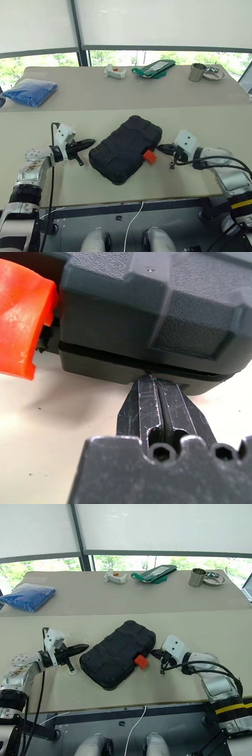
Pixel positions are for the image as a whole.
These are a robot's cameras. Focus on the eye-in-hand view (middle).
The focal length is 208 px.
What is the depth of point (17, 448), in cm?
9.5
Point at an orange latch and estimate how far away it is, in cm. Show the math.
Location: (9, 325)
Edges: (15, 263), (15, 376)
Size in pixels = 376 - 263 = 113 px
Physical size ~ 3.5 cm
Depth = focal length * physical size / size in pixels = 208 * 3.5 / 113 = 6.4 cm
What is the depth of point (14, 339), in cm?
6.4
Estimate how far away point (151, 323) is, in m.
0.07
